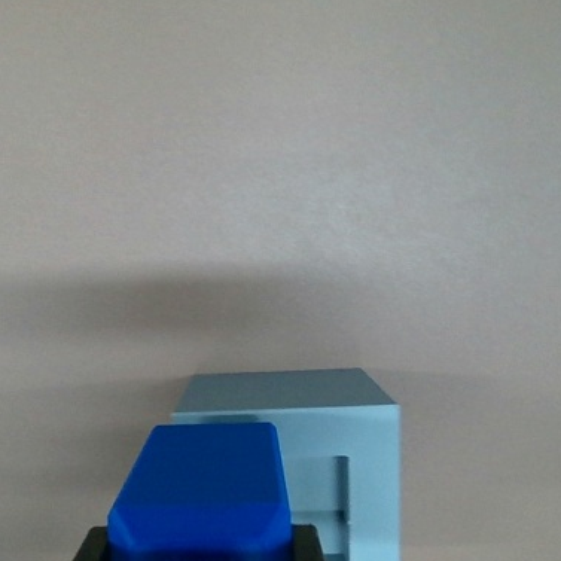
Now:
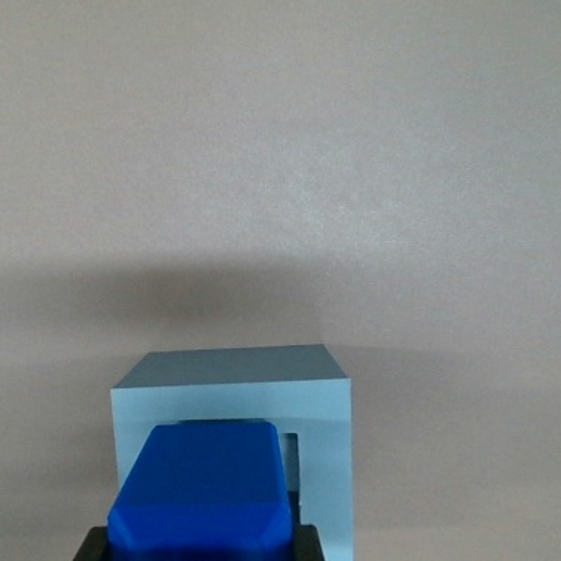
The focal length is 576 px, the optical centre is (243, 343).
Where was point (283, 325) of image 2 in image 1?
[322, 349]
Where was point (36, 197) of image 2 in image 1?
[88, 225]
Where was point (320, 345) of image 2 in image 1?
[359, 369]
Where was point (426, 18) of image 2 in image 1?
[462, 60]
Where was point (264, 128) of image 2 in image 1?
[307, 162]
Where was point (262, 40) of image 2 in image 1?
[306, 80]
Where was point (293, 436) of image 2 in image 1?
[344, 459]
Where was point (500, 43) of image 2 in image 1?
[532, 84]
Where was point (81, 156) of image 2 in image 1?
[132, 187]
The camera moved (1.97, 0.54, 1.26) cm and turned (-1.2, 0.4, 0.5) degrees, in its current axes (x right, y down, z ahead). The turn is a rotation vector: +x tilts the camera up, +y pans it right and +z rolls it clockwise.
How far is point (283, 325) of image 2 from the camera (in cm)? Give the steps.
Match in image 1: (322, 349)
Lens distortion: small
Without the rotation = (322, 349) rotated by (1.2, -0.4, -0.5) degrees = (318, 336)
Parallax in x = 318 - 283 = 35 px
Pixels from centre = 318 - 243 = 75 px
Depth = (focal length * move right - pixels from centre * move ahead) / parallax = (576 * 1.97 - 75 * 1.26) / 35 = (1134.72 - 94.5) / 35 = 1040.22 / 35 = 29.7 cm
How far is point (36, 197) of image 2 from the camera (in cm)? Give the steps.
Match in image 1: (88, 225)
Lens distortion: small
Without the rotation = (88, 225) rotated by (1.2, -0.4, -0.5) degrees = (82, 214)
Parallax in x = 82 - 36 = 46 px
Pixels from centre = 82 - 243 = -161 px
Depth = (focal length * move right - pixels from centre * move ahead) / parallax = (576 * 1.97 - (-161) * 1.26) / 46 = (1134.72 - (-202.86)) / 46 = 1337.58 / 46 = 29.1 cm
